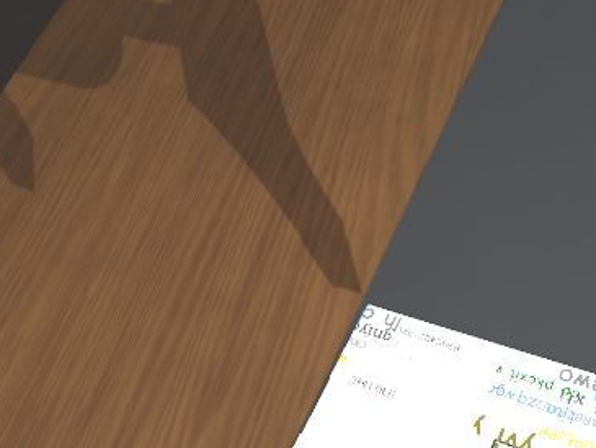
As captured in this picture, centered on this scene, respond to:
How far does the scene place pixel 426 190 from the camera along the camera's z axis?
28.1 cm

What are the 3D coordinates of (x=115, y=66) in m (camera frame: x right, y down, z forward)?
(-0.099, -0.086, 0.408)

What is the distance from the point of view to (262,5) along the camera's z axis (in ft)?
1.300

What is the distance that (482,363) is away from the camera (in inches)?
9.06

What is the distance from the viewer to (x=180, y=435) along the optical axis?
0.836ft

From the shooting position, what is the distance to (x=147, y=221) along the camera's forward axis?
326 millimetres

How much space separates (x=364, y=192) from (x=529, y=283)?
0.081m

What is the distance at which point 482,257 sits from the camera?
25.4 centimetres

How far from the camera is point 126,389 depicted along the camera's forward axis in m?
0.275

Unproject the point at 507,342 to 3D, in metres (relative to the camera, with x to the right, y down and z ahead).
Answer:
(0.069, 0.039, 0.232)

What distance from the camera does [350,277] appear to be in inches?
10.63

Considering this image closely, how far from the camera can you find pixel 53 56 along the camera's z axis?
17.16 inches

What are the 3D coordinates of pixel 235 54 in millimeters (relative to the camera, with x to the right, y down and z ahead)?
(-31, -87, 378)
